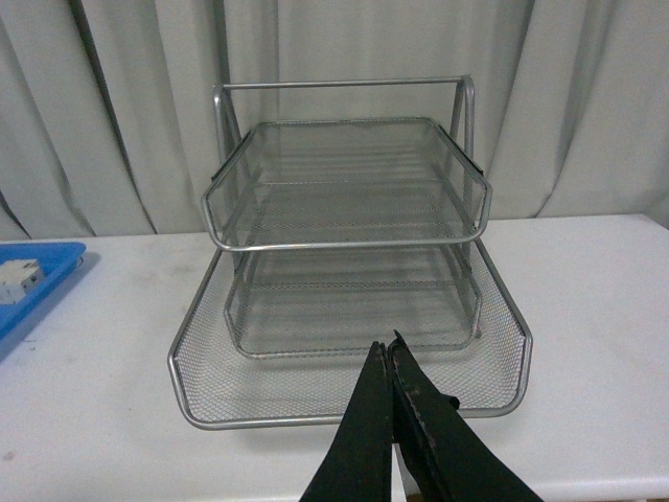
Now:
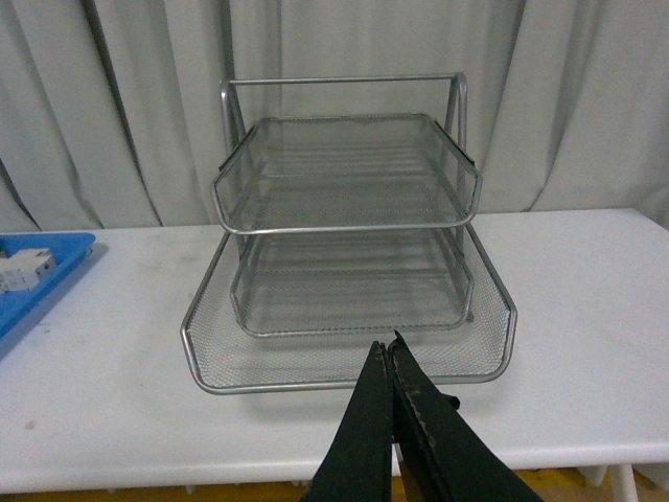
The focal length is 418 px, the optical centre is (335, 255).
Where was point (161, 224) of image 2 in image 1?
[155, 231]
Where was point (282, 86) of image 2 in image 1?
[279, 89]
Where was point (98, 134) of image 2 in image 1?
[88, 140]
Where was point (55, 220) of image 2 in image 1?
[46, 228]
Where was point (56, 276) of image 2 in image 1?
[44, 289]
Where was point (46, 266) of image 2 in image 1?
[33, 278]
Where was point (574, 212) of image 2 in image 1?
[583, 218]
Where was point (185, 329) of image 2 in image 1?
[172, 358]
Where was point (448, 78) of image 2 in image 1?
[454, 82]
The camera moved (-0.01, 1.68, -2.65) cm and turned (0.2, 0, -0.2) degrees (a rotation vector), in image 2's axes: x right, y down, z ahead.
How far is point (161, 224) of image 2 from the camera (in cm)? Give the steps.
In image 1: (155, 231)
Lens distortion: small
Corrected for the turn = (155, 231) rotated by (-0.2, 0, 0.2) degrees = (155, 232)
Parallax in y = 232 - 224 = 8 px, too small to triangulate
Estimated depth ≈ 76.2 cm
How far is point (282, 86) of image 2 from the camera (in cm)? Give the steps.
In image 1: (279, 89)
Lens distortion: small
Corrected for the turn = (279, 89) rotated by (-0.2, 0, 0.2) degrees = (280, 90)
Parallax in y = 90 - 86 = 4 px, too small to triangulate
Estimated depth ≈ 62.7 cm
